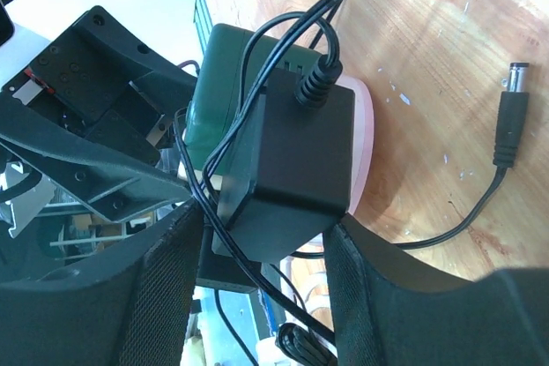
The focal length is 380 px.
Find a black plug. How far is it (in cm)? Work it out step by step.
Pixel: (513, 103)
Endpoints: (503, 166), (520, 63)
Apparent span = sqrt((520 - 503)^2 + (166 - 63)^2) = 104 px
Physical span: about 3.5 cm
Depth = focal length * physical span / apparent span = 380 * 3.5 / 104 = 12.8 cm
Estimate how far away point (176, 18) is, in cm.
74.8
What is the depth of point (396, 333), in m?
0.056
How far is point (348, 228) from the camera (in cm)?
10.4
